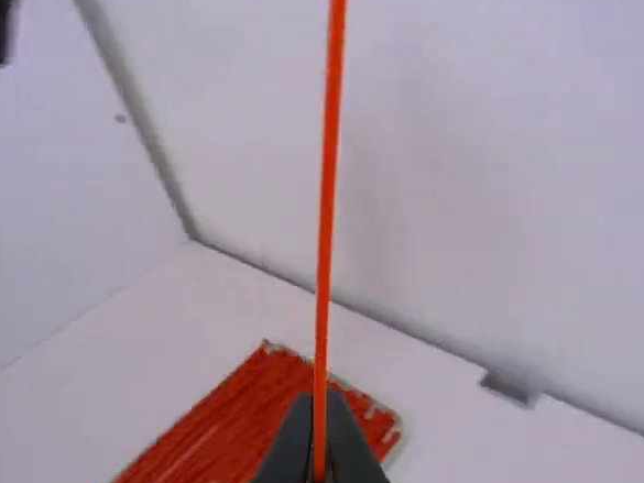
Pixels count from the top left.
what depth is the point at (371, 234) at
60.5 centimeters

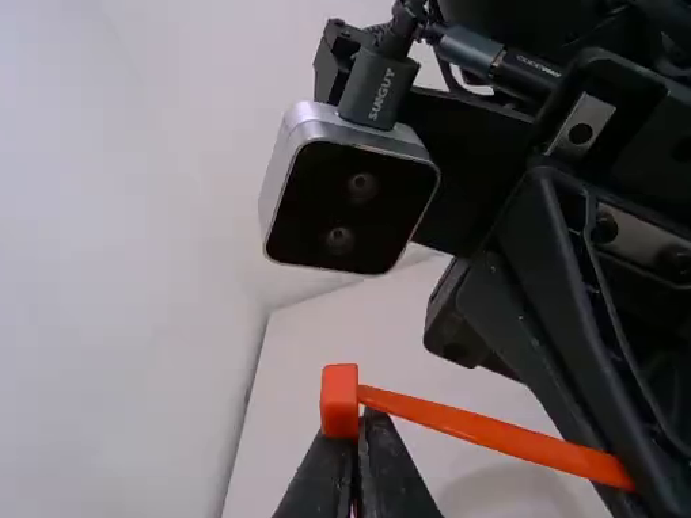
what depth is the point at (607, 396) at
9.7 centimeters

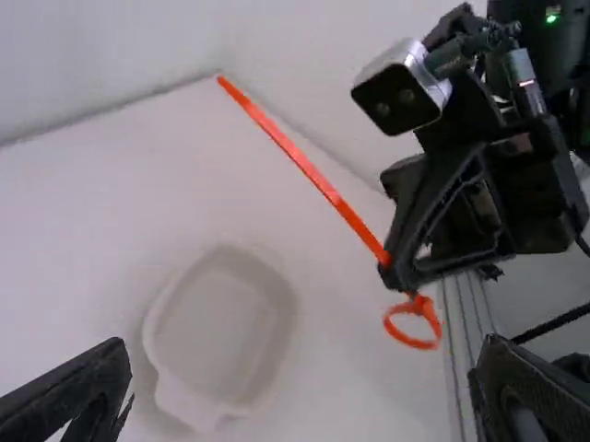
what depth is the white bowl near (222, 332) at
39.7 centimeters

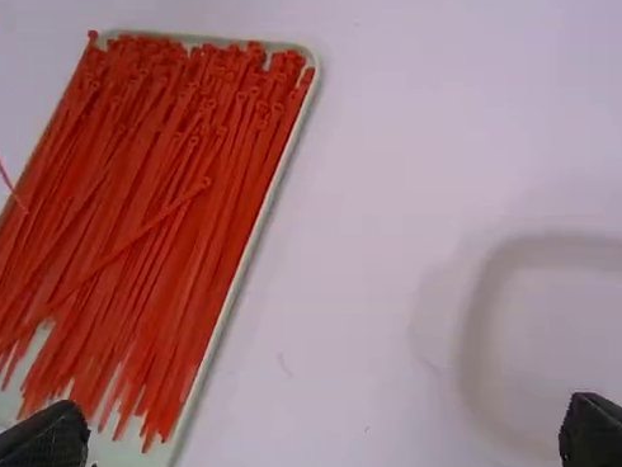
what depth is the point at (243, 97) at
42.7 centimeters

